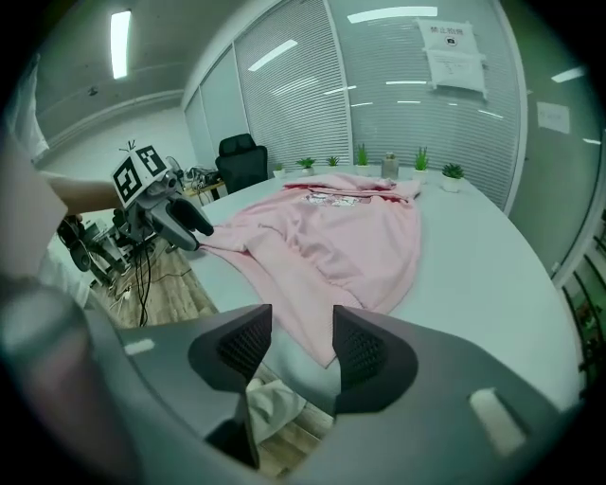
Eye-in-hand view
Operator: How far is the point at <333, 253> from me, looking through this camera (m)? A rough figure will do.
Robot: 0.16 m.
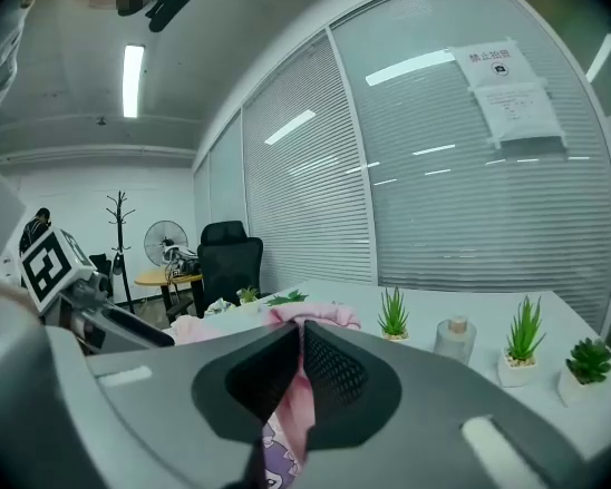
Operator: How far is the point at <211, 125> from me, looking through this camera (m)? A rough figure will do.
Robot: 2.01 m.
